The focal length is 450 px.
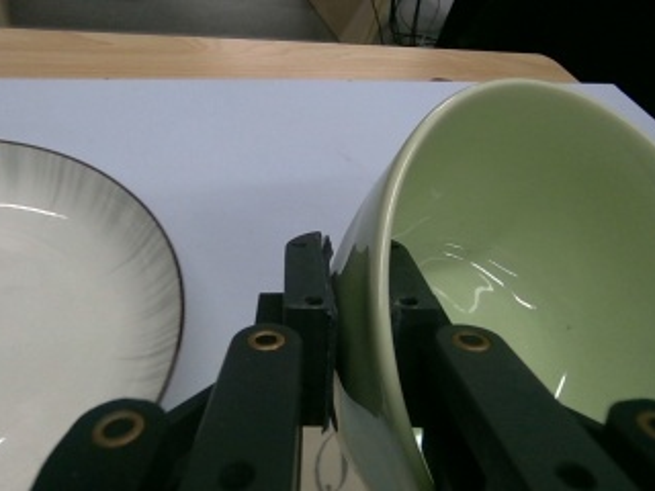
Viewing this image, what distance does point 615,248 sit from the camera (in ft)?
0.42

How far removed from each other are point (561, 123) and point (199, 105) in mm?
256

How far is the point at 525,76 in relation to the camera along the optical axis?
0.55 meters

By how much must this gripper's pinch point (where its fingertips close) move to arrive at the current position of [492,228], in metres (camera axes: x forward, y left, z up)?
(0.031, -0.050, 0.013)

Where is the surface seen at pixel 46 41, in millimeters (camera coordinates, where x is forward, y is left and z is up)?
(330, 220, 159)

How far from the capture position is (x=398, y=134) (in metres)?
0.36

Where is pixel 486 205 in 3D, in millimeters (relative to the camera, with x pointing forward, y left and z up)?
(138, -48, 12)

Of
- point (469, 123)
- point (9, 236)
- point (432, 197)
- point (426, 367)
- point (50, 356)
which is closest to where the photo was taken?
point (426, 367)

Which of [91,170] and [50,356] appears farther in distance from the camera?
[91,170]

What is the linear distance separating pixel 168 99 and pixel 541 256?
0.852ft

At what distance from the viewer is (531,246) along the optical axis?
0.14 meters

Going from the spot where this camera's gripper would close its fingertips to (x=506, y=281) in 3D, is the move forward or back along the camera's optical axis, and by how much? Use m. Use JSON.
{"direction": "forward", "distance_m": 0.039}

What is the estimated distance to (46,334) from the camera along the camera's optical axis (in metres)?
0.18

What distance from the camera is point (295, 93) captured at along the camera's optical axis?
0.35 meters

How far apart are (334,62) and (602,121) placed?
0.37 m

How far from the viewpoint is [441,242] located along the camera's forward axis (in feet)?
0.49

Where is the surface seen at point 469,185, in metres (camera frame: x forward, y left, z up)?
(0.129, -0.040, 0.017)

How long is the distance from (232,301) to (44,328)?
0.08 m

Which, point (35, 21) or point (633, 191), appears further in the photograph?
point (35, 21)

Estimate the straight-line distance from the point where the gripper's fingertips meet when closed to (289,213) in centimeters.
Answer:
16.3

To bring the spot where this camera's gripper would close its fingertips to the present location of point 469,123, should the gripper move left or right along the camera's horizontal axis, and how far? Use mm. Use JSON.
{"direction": "right", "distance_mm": 31}

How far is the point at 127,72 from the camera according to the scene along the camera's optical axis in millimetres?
335

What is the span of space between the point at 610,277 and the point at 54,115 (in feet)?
0.96

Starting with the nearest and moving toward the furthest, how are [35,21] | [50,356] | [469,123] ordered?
[469,123], [50,356], [35,21]

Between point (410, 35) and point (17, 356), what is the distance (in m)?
1.89

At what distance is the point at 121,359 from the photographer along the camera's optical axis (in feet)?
0.59

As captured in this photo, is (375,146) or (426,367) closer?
(426,367)
